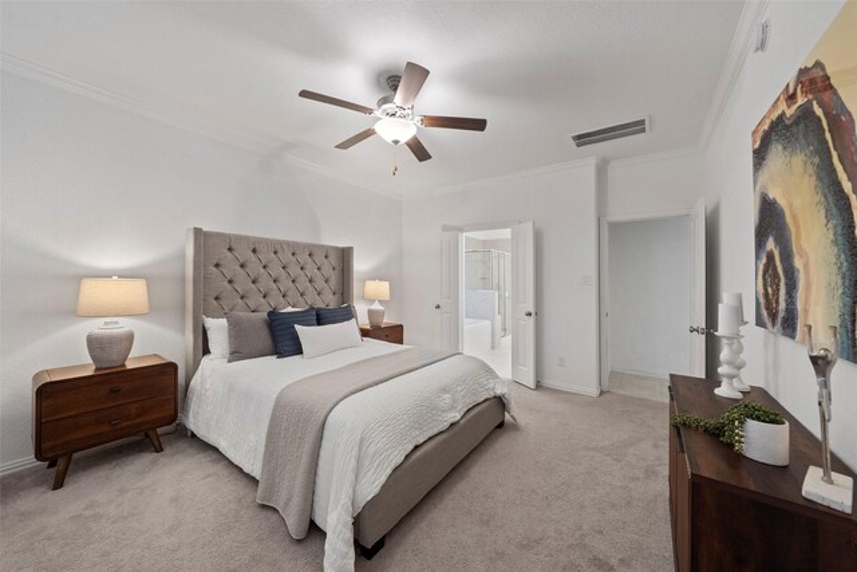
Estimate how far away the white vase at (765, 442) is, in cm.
89.6
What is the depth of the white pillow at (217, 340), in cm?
273.2
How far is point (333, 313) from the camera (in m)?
3.346
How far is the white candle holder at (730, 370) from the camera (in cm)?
144.5
